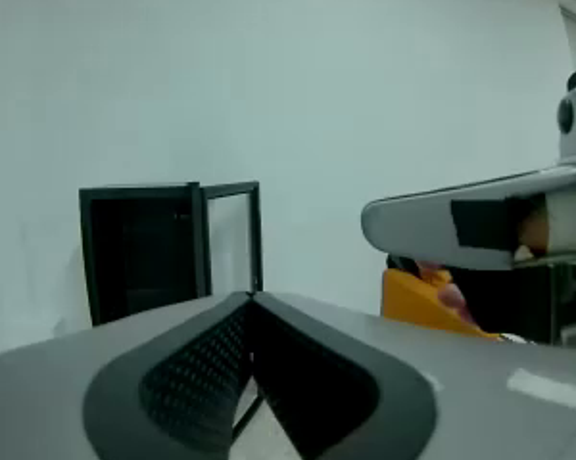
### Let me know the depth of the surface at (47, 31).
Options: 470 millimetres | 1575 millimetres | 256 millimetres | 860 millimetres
860 millimetres

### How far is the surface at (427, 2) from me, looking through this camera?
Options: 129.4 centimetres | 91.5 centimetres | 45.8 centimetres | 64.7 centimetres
129.4 centimetres

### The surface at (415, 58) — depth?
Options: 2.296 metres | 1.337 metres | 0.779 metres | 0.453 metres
1.337 metres

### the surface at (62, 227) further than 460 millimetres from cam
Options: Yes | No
Yes

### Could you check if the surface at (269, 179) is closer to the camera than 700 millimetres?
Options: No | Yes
No

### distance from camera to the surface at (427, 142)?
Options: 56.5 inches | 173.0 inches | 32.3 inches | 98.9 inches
56.5 inches

